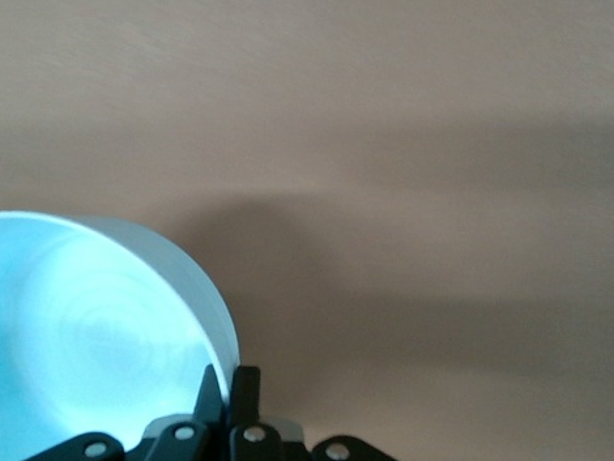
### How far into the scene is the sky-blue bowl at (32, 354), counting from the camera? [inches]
Approximately 7.4 inches.

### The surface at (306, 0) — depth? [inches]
8.0 inches, roughly.

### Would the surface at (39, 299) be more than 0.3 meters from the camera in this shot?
no

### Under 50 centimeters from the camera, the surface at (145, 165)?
yes

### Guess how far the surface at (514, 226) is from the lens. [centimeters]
About 21.9 centimeters from the camera.

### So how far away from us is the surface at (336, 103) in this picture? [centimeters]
21.3 centimeters or so.

